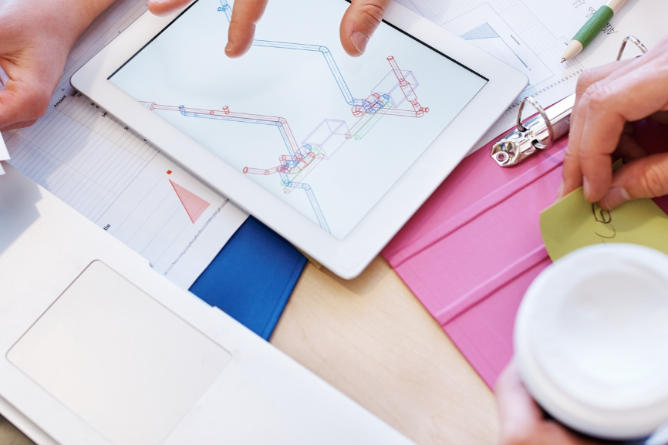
Could you estimate how far the white paper sheet near (x=101, y=139) is from the camera?
A: 21.3 in
B: 31.0 in
Answer:
A
i need the depth for the white plastic cup lid near (x=615, y=341)
A: 6.9 in
B: 12.8 in
C: 3.8 in
Answer:
B
